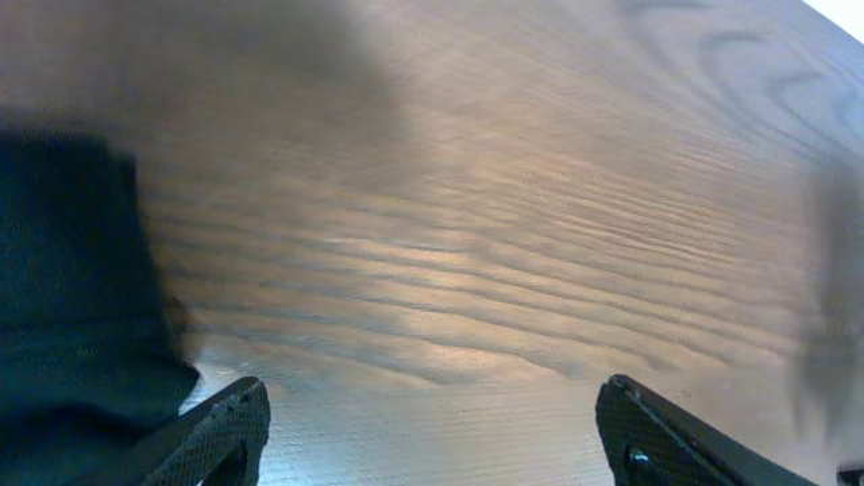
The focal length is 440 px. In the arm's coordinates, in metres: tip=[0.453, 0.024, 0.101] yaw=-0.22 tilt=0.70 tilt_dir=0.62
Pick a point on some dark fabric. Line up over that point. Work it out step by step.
Dark fabric: at (97, 382)
Going straight down, the gripper lands at: (306, 327)
Error right in the picture ≈ -0.071 m
Error up in the picture ≈ -0.009 m
Picture right, in the arm's axes = (cos(yaw), sin(yaw)) = (cos(-0.22), sin(-0.22)) = (0.976, -0.218)
Picture up, in the arm's axes = (-sin(yaw), cos(yaw)) = (0.218, 0.976)
Move = error right × picture right + error up × picture up = -0.071 × (0.976, -0.218) + (-0.009) × (0.218, 0.976) = (-0.071, 0.007) m
New position = tip + move = (0.453, 0.024) + (-0.071, 0.007) = (0.382, 0.031) m
Length of the move = √((-0.071)² + 0.007²) = 0.071 m
Lined up before the move (within 0.02 m)? 0.071 ≥ 0.02, so no
